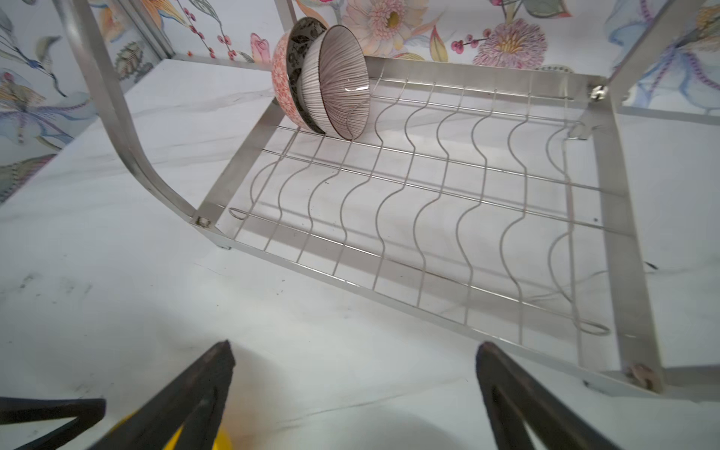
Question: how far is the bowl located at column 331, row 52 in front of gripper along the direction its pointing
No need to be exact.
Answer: 29 cm

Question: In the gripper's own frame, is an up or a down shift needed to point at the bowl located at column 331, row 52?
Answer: up

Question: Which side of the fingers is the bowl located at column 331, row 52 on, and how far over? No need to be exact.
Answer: 3 cm to the left

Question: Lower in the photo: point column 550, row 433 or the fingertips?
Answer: point column 550, row 433

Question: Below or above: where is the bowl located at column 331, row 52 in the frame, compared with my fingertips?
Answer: above

